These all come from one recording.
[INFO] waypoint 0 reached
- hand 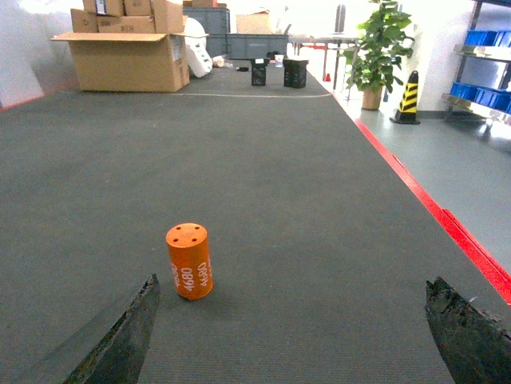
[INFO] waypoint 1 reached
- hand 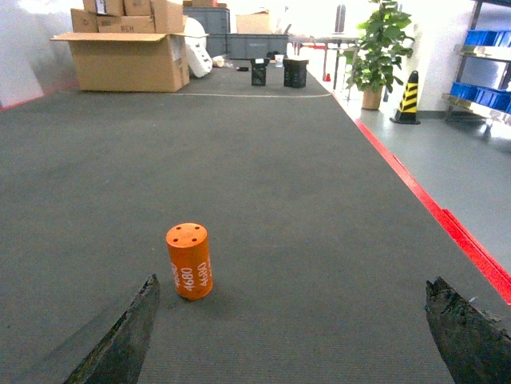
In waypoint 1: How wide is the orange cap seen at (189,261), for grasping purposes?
roughly 0.041 metres
